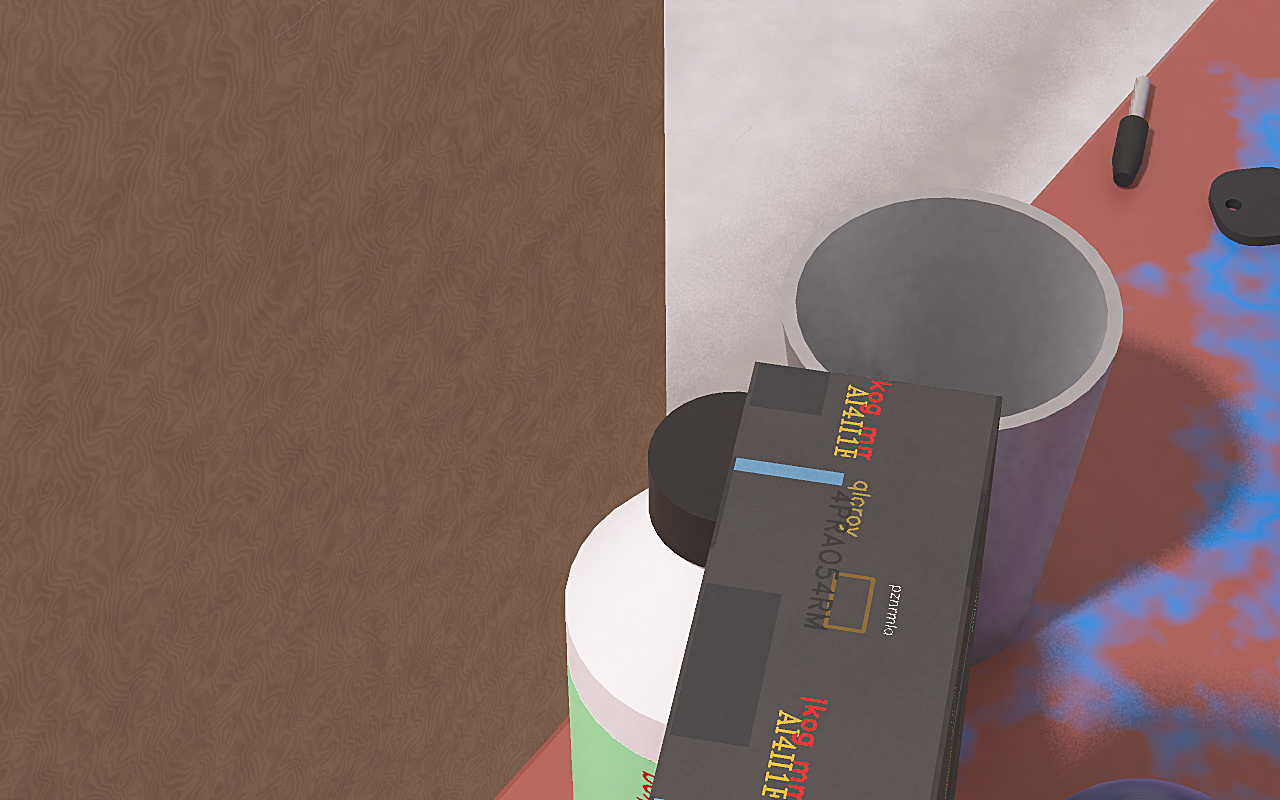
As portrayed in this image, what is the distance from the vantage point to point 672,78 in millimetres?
1846

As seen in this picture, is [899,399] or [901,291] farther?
[901,291]

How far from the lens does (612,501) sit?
1.34 m

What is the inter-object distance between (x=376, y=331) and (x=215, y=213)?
13.5cm

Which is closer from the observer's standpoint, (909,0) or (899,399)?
(899,399)

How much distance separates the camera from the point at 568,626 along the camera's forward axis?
1.738 ft

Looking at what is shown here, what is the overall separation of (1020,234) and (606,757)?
0.15 metres

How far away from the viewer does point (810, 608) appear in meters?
0.41

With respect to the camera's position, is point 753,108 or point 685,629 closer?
point 685,629

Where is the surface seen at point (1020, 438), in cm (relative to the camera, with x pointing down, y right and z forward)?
(0.7, 7.3, 56.6)

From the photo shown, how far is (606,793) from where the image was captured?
21.46 inches

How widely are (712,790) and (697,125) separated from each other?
56.94 inches

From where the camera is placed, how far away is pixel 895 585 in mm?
410

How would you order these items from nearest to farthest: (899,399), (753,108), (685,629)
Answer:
(899,399)
(685,629)
(753,108)

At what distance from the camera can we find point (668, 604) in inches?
20.12

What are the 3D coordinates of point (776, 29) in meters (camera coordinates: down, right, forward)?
(-0.236, 0.087, 1.876)

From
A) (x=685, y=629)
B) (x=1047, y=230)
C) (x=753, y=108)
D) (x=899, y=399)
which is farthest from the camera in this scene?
(x=753, y=108)

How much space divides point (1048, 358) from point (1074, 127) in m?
1.22

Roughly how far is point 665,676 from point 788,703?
0.387ft

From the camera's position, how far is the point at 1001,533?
593mm

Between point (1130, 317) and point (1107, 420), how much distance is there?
1.34 inches

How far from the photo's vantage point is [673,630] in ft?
1.68

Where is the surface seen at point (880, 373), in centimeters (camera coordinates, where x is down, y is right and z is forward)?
(-0.6, 5.2, 63.2)
